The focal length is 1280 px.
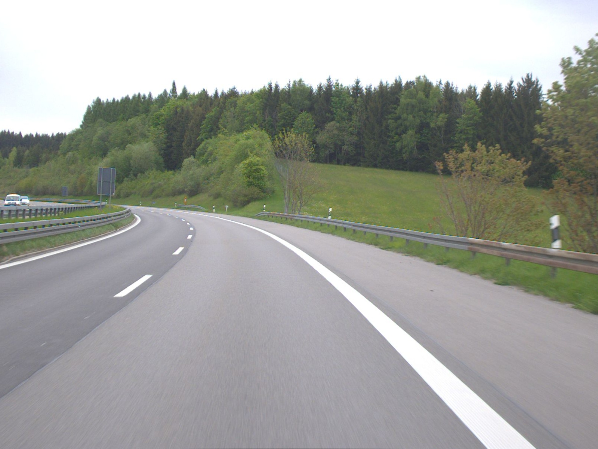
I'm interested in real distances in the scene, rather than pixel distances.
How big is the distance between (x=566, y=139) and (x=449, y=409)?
35.1m

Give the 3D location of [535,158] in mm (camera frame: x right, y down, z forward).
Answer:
(12049, -3327, 65542)

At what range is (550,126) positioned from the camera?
139ft

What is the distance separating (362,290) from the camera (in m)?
21.9

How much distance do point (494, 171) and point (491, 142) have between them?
4.75 feet

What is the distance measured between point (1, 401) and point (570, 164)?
34.1 meters

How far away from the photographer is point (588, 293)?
64.9 feet

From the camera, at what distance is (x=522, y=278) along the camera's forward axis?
2437 cm

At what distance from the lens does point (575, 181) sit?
4195 centimetres

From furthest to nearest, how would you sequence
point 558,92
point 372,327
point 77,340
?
point 558,92 > point 372,327 > point 77,340

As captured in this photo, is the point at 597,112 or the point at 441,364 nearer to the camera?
the point at 441,364

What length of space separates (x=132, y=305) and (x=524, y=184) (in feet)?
165

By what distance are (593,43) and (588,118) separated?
336cm

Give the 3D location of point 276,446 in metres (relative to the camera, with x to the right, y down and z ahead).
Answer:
(-0.14, 1.37, 7.96)

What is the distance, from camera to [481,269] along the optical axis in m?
28.2

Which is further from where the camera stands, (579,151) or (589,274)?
(579,151)

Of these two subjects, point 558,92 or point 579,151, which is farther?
point 558,92

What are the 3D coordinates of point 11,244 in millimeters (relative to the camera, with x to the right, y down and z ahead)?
(-7877, 548, 34933)

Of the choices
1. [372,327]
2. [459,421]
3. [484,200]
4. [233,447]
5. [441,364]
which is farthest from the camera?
[484,200]

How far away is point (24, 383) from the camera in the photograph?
10.7 metres

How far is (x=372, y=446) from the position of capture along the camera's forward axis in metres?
7.98

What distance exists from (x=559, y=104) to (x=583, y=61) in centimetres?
247

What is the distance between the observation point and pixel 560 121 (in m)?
41.3
